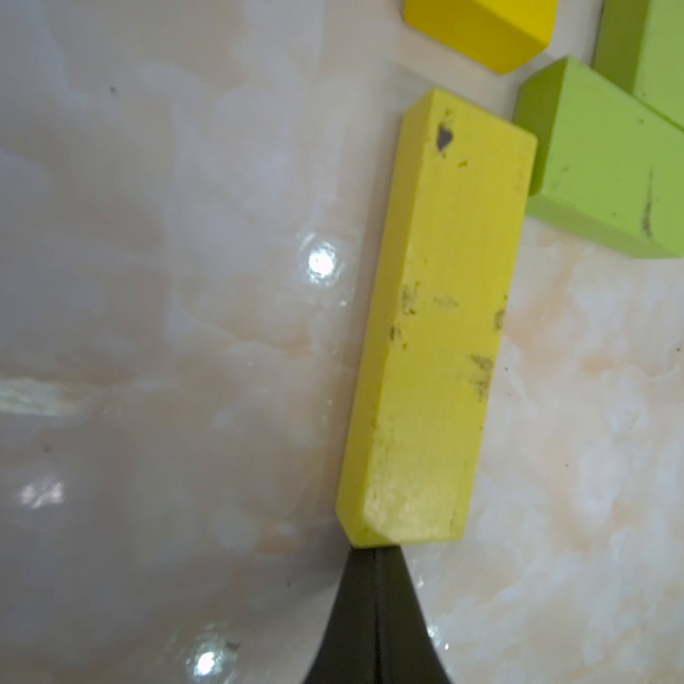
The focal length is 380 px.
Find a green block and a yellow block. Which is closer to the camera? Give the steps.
Green block: at (619, 169), depth: about 9.7 cm
Yellow block: at (463, 167), depth: about 7.7 cm
Compare the depths: 7.7 < 9.7
Closer: yellow block
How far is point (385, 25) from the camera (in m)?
0.083
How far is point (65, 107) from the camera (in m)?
0.065
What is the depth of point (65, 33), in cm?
6.3
